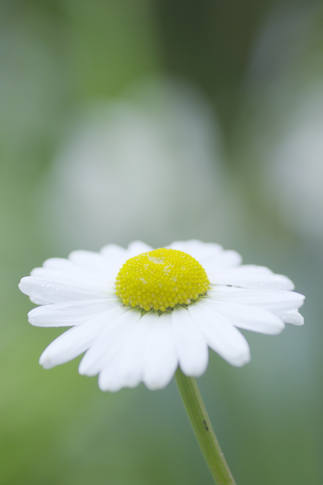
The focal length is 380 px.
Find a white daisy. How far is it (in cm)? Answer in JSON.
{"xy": [155, 310], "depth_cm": 6.1}
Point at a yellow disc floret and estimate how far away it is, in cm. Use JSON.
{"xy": [161, 280], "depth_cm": 6.2}
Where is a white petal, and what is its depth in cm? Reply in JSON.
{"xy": [259, 298], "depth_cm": 6.0}
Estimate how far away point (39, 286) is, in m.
0.064
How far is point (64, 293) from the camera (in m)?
0.065
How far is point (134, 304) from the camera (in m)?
0.062
